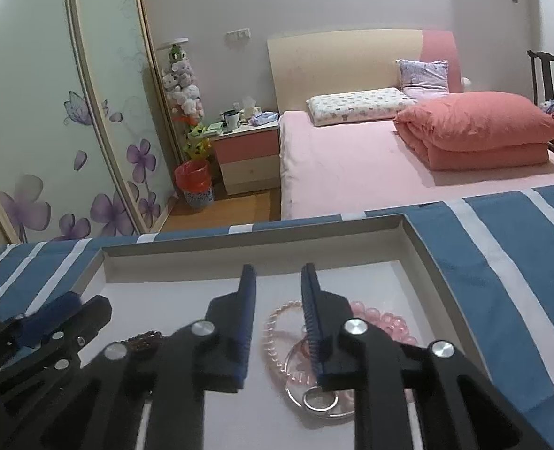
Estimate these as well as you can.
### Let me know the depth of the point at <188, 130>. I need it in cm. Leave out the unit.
202.5

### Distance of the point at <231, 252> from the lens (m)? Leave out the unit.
0.276

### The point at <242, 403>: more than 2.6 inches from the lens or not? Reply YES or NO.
YES

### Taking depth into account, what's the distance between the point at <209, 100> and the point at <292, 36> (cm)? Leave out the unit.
79.7

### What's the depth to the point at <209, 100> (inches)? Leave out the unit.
79.9

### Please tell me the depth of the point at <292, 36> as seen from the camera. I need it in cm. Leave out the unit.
173.1

